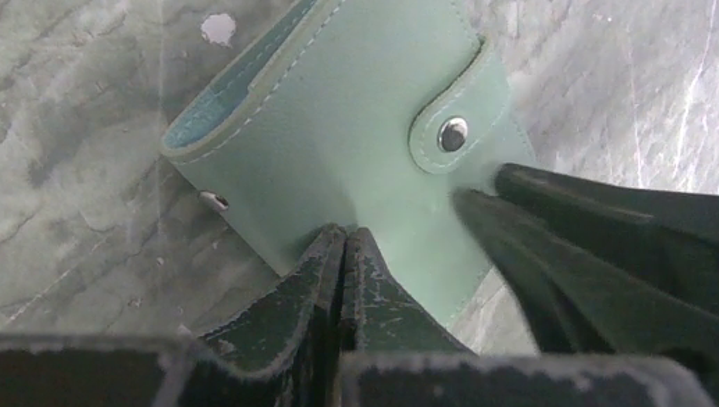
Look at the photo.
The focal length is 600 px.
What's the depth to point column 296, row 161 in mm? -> ~128 mm.
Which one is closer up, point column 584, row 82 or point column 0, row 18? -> Point column 0, row 18.
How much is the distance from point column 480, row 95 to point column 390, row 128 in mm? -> ~28 mm.
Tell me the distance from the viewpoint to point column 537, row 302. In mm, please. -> ~143 mm.
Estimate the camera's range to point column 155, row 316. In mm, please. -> ~134 mm.
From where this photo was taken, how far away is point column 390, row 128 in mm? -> ~140 mm.
